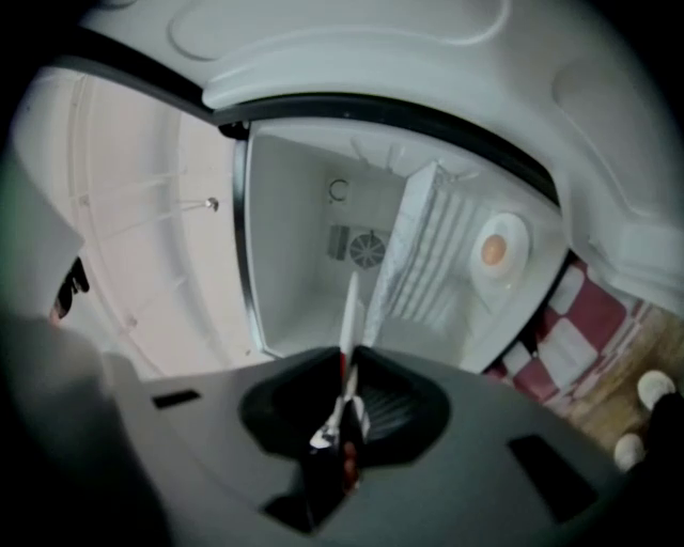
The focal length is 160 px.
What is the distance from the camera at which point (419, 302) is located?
1.318 feet

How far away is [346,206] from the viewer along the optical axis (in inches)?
13.32

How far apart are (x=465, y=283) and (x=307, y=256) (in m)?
0.375

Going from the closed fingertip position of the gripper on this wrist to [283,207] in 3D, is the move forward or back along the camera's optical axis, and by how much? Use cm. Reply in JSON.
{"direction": "forward", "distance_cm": 11.9}

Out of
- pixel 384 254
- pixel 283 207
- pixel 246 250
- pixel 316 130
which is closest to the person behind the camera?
pixel 316 130

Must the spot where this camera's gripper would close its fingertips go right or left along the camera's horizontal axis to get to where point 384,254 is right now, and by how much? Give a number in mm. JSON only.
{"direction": "right", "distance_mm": 97}

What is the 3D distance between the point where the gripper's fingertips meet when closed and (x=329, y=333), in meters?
0.265

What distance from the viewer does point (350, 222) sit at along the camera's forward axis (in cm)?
35.2

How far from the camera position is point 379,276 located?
36.3cm

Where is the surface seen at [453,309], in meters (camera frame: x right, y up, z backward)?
(0.269, -0.094, -0.346)

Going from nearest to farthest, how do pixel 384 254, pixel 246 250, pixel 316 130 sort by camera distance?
pixel 316 130 → pixel 246 250 → pixel 384 254

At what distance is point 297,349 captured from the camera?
303 millimetres

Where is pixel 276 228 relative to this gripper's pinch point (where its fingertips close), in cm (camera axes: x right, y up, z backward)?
(-9.3, 11.7, -11.8)

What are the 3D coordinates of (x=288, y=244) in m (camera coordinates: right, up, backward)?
(-0.098, 0.047, -0.271)

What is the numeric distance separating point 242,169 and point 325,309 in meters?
0.354

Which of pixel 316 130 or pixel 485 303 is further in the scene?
pixel 485 303

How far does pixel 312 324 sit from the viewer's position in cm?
37.0

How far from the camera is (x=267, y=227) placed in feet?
0.676

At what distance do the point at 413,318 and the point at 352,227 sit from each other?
0.304 meters

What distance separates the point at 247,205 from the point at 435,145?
0.201 metres

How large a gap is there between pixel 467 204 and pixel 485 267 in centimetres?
13.5

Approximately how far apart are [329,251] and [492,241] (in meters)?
0.343

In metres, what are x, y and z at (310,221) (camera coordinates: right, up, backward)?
(-0.070, 0.104, -0.326)

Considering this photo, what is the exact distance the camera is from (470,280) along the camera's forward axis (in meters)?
0.302

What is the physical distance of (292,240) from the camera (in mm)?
280

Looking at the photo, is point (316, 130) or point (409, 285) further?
point (409, 285)

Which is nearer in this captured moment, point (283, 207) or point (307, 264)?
point (283, 207)
